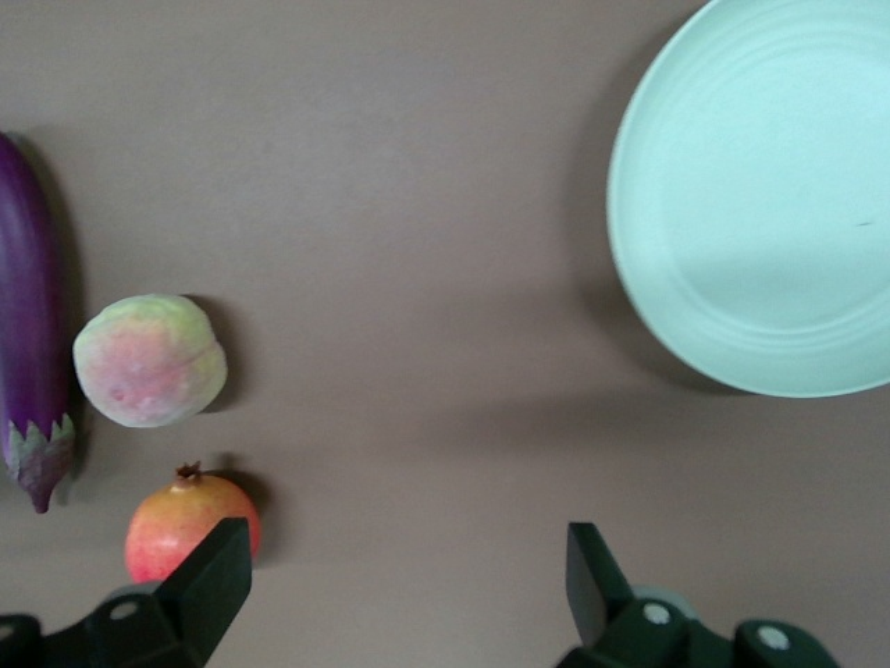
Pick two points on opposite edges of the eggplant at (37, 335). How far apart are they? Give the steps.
Real span ≈ 22.0 cm
Edge pixels: (37, 180), (37, 511)
Apparent span = 511 - 180 = 331 px
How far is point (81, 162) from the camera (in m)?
0.330
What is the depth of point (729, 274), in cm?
31.1
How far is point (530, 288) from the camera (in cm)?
32.6
